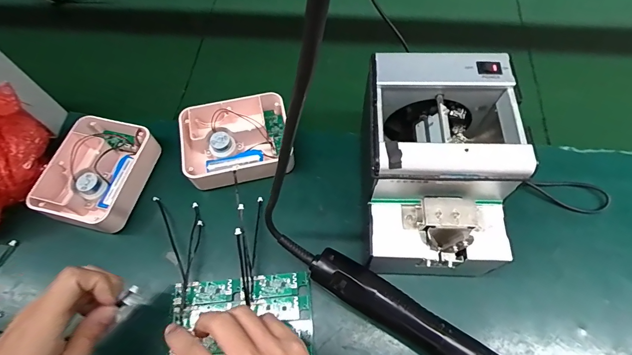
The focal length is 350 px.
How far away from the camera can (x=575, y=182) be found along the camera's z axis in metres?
0.415

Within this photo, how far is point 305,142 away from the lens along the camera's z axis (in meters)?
0.459

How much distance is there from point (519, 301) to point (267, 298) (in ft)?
0.883

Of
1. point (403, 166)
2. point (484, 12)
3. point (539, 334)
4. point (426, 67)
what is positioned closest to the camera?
point (403, 166)

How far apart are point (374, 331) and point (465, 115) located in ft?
0.791

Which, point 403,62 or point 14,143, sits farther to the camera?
point 14,143

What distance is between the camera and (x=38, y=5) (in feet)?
1.960

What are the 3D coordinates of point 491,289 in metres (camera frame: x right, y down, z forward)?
(0.193, 0.123, 0.387)

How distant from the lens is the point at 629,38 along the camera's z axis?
0.609 metres

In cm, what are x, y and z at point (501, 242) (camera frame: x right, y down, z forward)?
(16.5, 5.8, 31.4)

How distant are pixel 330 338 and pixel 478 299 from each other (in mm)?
167

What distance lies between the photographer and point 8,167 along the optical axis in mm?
402

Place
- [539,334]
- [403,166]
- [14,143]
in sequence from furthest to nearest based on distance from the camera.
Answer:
[14,143]
[539,334]
[403,166]

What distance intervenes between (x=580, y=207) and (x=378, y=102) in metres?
0.283

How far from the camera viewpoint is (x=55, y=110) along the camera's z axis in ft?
1.514

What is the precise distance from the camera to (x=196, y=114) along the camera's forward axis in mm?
438

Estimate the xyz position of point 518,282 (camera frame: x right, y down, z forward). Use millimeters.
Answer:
(221, 114, 384)

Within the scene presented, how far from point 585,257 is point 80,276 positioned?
1.595ft

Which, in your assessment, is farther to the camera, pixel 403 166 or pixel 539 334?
pixel 539 334

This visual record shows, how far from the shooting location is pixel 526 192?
1.361 feet

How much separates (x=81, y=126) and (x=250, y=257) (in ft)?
0.882

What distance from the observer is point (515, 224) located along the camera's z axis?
39.9 cm
